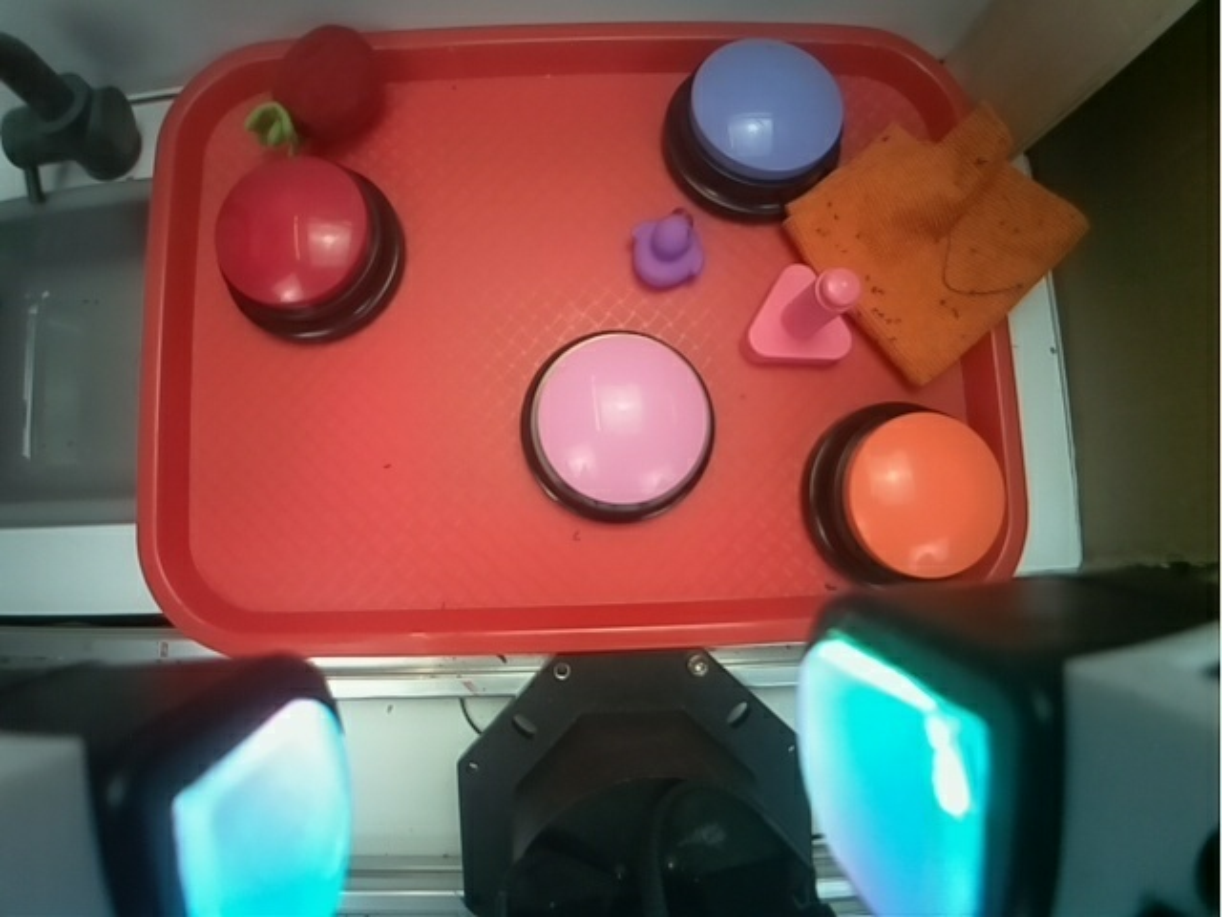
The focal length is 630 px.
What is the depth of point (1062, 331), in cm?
31.5
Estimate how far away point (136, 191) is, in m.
0.304
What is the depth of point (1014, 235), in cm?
27.7
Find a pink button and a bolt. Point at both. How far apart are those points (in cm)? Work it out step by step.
Pink button: at (615, 423), depth ≈ 26.4 cm
Bolt: at (812, 316), depth ≈ 26.2 cm
Difference across the image ≈ 9.4 cm
Depth difference = 26.4 − 26.2 = 0.2 cm
Distance = √(difference across the image² + depth difference²) = √(9.4² + 0.2²) = 9.4 cm
